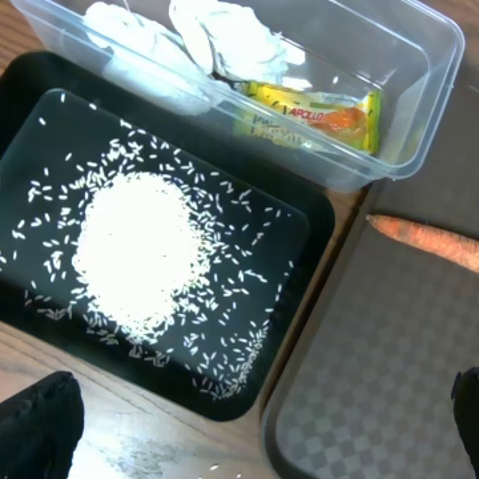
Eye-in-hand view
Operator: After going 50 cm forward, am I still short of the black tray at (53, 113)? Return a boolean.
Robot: false
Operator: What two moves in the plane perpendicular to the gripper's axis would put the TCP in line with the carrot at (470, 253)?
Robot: It's 18.2 cm to the right and 10.6 cm down in the gripper's frame.
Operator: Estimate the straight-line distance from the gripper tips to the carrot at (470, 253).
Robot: Estimated at 34.0 cm.
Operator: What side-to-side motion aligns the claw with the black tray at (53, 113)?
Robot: Around 17.3 cm to the left.
